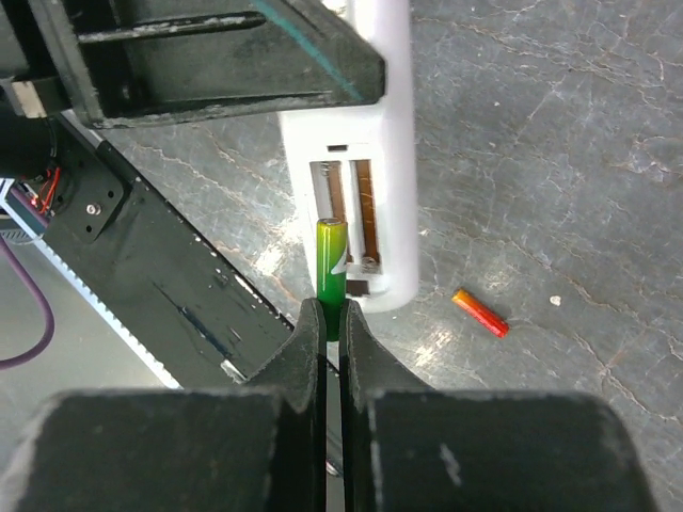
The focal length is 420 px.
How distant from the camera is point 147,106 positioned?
0.127 metres

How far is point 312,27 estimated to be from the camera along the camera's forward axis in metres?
0.108

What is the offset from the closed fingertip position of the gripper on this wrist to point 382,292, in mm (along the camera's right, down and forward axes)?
(19, -4, 13)

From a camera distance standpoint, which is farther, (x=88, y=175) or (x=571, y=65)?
(x=88, y=175)

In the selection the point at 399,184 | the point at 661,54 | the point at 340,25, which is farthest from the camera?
the point at 661,54

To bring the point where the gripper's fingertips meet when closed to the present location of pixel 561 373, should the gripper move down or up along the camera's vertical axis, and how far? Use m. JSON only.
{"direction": "down", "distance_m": 0.062}

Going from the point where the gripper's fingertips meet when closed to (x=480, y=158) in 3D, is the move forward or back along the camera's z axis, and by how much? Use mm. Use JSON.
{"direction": "forward", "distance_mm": 130}

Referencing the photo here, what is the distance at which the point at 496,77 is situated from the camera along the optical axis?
27.0 centimetres

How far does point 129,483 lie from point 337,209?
0.416 ft

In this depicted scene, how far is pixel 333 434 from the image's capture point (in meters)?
0.334

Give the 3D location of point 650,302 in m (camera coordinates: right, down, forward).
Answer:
(0.198, 0.029, 0.262)

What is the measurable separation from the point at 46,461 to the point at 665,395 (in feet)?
1.115

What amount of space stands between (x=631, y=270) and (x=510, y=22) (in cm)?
17.6

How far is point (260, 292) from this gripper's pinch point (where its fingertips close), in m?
0.198

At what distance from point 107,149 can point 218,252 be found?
0.136 m

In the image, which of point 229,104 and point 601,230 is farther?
point 601,230

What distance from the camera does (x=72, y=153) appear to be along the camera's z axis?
36.0 cm

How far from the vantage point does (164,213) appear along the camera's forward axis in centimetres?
35.1

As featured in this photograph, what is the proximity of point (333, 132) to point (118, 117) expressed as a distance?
6.3 cm

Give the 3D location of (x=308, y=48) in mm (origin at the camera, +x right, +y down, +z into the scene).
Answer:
(-8, -55, 110)

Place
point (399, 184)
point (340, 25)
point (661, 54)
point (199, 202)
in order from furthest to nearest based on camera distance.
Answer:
point (199, 202) > point (661, 54) > point (399, 184) > point (340, 25)

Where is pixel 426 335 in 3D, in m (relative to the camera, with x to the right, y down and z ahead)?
(0.063, 0.058, 0.305)

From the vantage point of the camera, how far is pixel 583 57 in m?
0.255

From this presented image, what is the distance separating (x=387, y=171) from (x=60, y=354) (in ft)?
1.354

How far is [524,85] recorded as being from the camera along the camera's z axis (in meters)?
0.266

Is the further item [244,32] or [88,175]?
[88,175]

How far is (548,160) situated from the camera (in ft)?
0.879
